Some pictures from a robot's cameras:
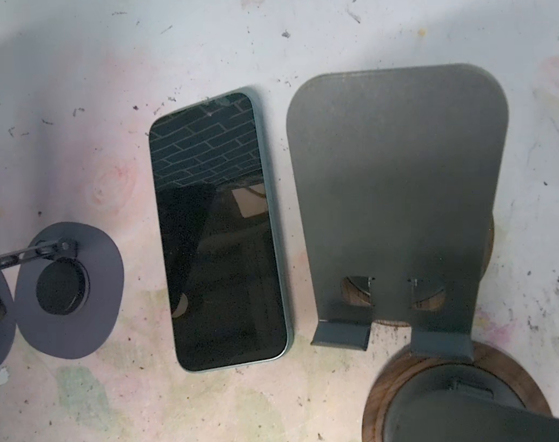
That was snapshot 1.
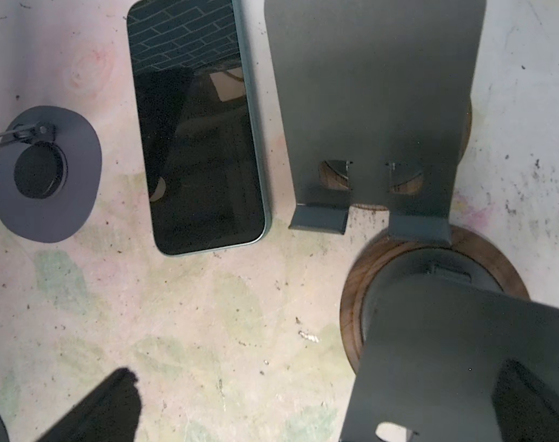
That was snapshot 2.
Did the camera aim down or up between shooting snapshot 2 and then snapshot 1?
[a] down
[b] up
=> b
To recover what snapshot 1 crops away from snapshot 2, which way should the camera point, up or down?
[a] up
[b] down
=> b
